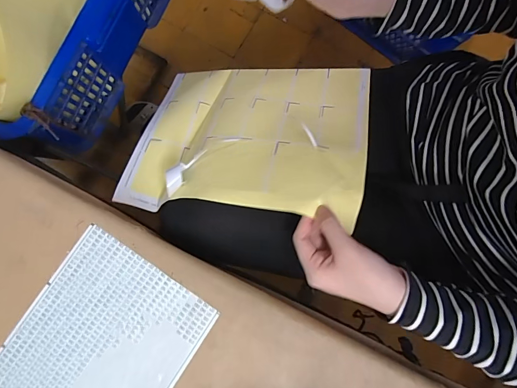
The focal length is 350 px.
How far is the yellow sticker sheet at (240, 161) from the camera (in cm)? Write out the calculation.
Opposite edges: (128, 161), (365, 185)
True size ≈ 32.2 cm
Size in pixels = √((365 - 128)² + (185 - 161)²) = 238 px
Distance = focal length · true size / size in pixels = 350 · 32.2 / 238 = 47.4 cm
